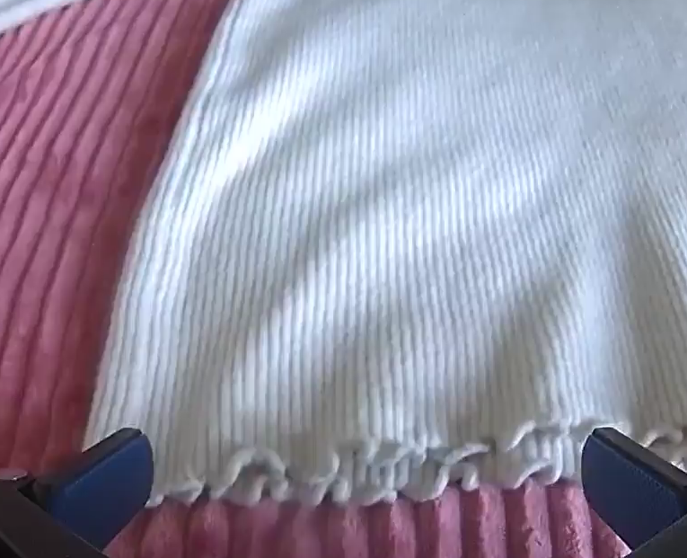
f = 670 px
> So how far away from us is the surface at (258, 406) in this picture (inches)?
Around 8.4 in
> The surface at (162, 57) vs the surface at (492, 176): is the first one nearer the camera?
No
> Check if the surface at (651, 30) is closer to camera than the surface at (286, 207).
No
